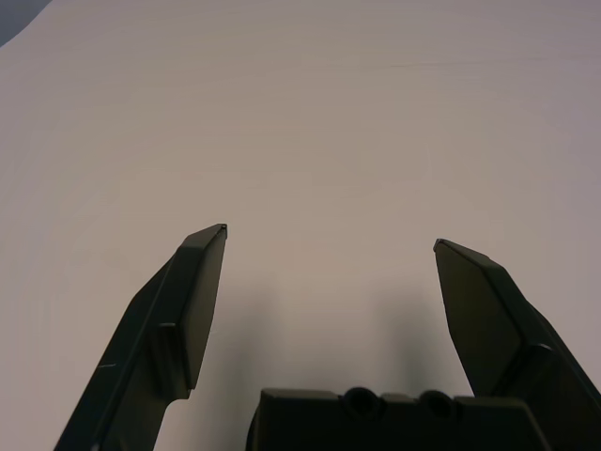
| further back: the surface at (61, 262) or the surface at (275, 381) | The surface at (61, 262) |
| distance from the surface at (61, 262) to the surface at (235, 316) | 10.1 centimetres |
| the surface at (235, 316) distance to camera | 17.8 centimetres |
| the surface at (116, 366) distance from lens | 6.7 centimetres |
| measured depth of the surface at (101, 370) | 6.6 centimetres |
| viewer distance to the surface at (47, 241) | 20.5 centimetres |
| straight-line distance the surface at (59, 209) to the surface at (275, 381) | 16.3 centimetres |
